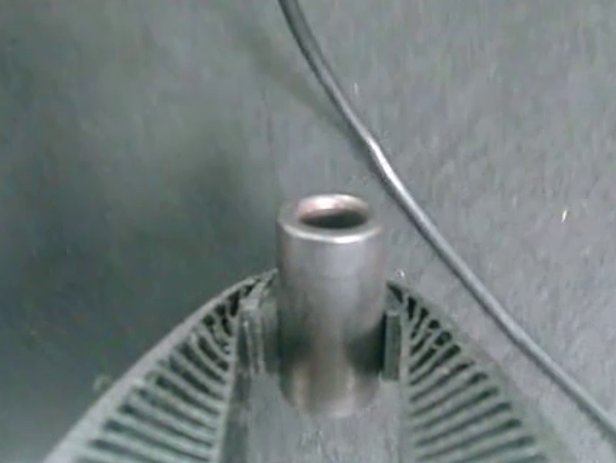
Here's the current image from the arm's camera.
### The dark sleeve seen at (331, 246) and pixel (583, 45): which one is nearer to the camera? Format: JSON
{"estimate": "dark sleeve seen at (331, 246)"}

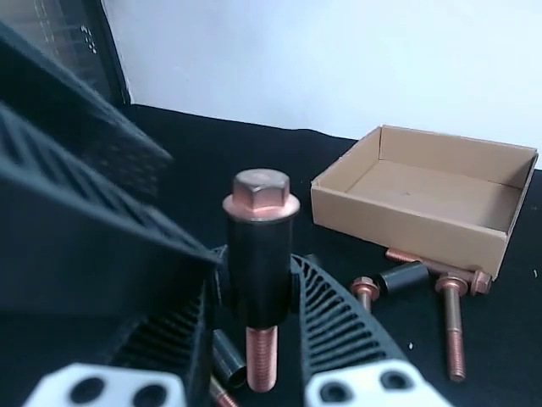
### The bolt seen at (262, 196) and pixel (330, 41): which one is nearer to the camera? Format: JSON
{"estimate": "bolt seen at (262, 196)"}

